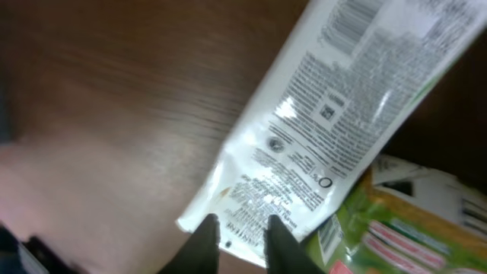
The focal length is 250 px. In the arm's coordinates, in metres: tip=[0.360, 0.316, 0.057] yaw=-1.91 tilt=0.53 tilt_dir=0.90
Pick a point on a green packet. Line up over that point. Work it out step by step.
Green packet: at (406, 227)
Where the gripper would land: (272, 192)
Error right in the picture ≈ 0.056 m
Error up in the picture ≈ 0.004 m
Picture right, in the arm's axes = (cos(yaw), sin(yaw)) = (cos(-1.91), sin(-1.91)) = (-0.333, -0.943)
Picture up, in the arm's axes = (-sin(yaw), cos(yaw)) = (0.943, -0.333)
Move = error right * picture right + error up * picture up = 0.056 * (-0.333, -0.943) + 0.004 * (0.943, -0.333) = (-0.015, -0.054) m
Target = tip + move = (0.360, 0.316) + (-0.015, -0.054) = (0.345, 0.262) m
Length of the move = sqrt((-0.015)^2 + (-0.054)^2) = 0.056 m
Lined up already (within 0.02 m)? 0.056 >= 0.02, so no
